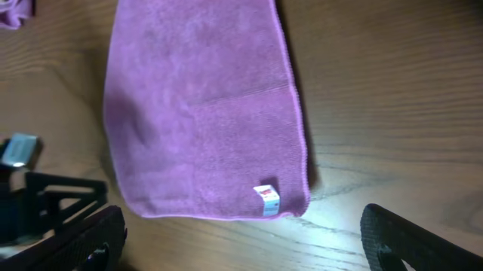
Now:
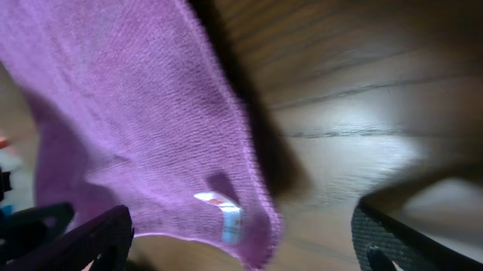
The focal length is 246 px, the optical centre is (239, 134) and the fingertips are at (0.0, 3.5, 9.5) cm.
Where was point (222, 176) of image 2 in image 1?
[276, 177]
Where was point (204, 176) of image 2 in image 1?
[260, 178]
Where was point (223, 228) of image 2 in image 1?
[264, 209]
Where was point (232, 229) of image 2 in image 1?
[272, 208]
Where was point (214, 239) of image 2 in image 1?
[254, 216]
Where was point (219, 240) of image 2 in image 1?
[260, 216]
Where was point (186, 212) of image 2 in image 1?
[229, 203]
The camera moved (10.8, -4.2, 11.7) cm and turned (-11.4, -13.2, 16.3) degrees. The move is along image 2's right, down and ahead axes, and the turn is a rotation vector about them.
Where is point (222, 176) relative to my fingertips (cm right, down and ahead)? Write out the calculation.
In image 1: (276, 177)
Lens distortion: small
With the camera's turn undone = (276, 177) rotated by (11.4, 13.2, -16.3) degrees = (340, 108)
Disparity in x = 340 - 222 = 118 px
Pixels from centre = 340 - 239 = 101 px
Depth = (focal length · move right - pixels from centre · move ahead) / disparity = (246 · 10.8 - 101 · 11.7) / 118 = (2656.8 - 1181.7) / 118 = 1475.1 / 118 = 12.5 cm
Right of the camera = (x - centre x) · depth / focal length = (222 - 239) · 12.5 / 246 = -0.9 cm
Down from the camera = (y - centre y) · depth / focal length = (176 - 134) · 12.5 / 246 = 2.1 cm
From the fingertips = (right, down, depth) - fingertips = (-0.9, 2.1, 12.5) - (0.0, 3.5, 9.5) = (-0.9, -1.4, 3.0) cm
Is that point where the fingertips would close? no
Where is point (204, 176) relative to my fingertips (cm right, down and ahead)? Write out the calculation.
In image 1: (260, 178)
Lens distortion: small
With the camera's turn undone = (260, 178) rotated by (11.4, 13.2, -16.3) degrees = (323, 114)
Disparity in x = 323 - 204 = 119 px
Pixels from centre = 323 - 239 = 84 px
Depth = (focal length · move right - pixels from centre · move ahead) / disparity = (246 · 10.8 - 84 · 11.7) / 119 = (2656.8 - 982.8) / 119 = 1674 / 119 = 14.1 cm
Right of the camera = (x - centre x) · depth / focal length = (204 - 239) · 14.1 / 246 = -2.0 cm
Down from the camera = (y - centre y) · depth / focal length = (176 - 134) · 14.1 / 246 = 2.4 cm
From the fingertips = (right, down, depth) - fingertips = (-2.0, 2.4, 14.1) - (0.0, 3.5, 9.5) = (-2.0, -1.1, 4.6) cm
Is that point where the fingertips would close? no
